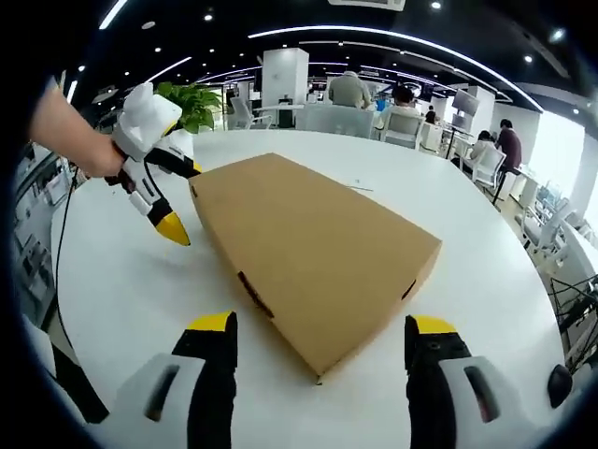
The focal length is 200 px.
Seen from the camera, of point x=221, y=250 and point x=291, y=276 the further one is point x=221, y=250.
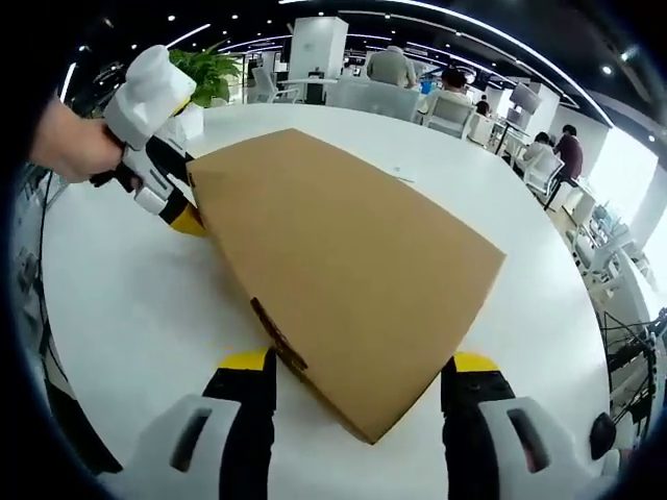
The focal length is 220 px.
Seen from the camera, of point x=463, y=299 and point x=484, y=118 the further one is point x=484, y=118.
